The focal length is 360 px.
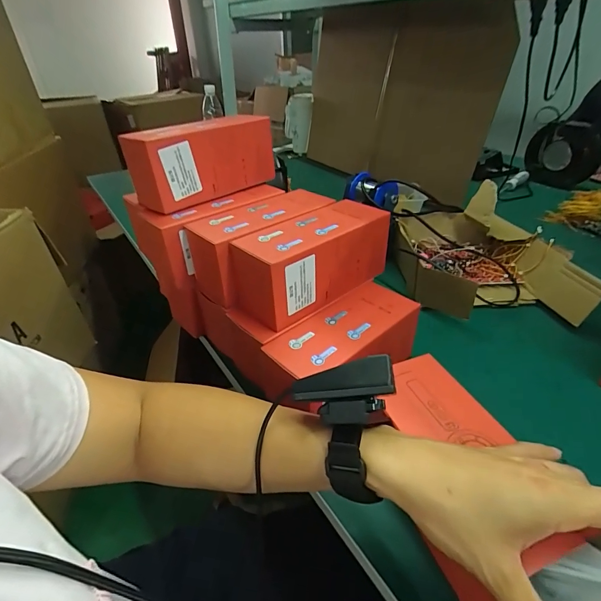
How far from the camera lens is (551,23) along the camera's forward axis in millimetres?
627

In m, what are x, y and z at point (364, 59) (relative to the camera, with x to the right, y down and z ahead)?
(0.169, -0.634, 0.952)

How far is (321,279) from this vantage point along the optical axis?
406mm

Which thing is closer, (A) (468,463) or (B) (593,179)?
(A) (468,463)

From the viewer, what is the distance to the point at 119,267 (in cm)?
143.9

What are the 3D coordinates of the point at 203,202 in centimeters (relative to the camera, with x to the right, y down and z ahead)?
(-12.5, -12.7, 46.8)

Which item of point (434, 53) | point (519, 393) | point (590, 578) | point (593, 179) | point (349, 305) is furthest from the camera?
point (593, 179)

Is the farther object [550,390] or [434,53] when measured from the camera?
[434,53]

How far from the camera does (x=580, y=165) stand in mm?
913

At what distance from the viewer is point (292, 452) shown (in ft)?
0.841

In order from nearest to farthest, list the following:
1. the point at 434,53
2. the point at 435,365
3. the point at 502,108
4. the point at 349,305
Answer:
the point at 435,365
the point at 349,305
the point at 434,53
the point at 502,108

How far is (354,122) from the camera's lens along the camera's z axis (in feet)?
4.238

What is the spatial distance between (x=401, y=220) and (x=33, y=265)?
872mm

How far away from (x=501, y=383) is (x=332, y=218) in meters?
0.328

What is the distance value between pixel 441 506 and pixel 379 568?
0.415 feet

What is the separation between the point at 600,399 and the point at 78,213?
166.3 centimetres

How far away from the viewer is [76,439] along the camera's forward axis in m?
0.244

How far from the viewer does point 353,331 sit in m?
0.392

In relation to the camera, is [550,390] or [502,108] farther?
[502,108]

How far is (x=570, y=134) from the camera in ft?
2.976

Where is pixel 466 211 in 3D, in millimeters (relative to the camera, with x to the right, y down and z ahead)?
(286, -153, 624)

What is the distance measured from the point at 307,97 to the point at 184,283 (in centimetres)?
100.8

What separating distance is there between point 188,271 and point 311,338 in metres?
0.191
